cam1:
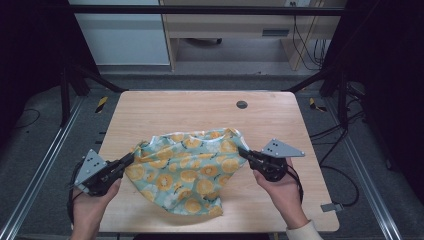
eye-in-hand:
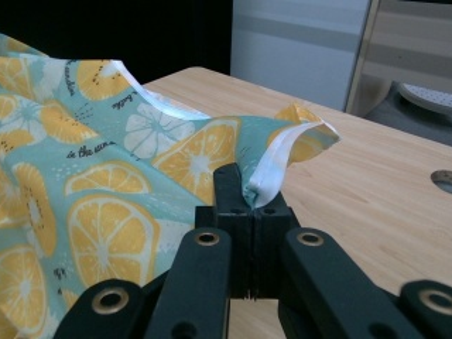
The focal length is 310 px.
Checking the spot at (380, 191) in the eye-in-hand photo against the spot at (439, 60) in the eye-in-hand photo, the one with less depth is the spot at (380, 191) in the eye-in-hand photo.
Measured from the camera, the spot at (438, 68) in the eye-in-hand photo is 1.215 meters away.
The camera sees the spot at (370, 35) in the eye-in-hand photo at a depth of 1.288 meters.
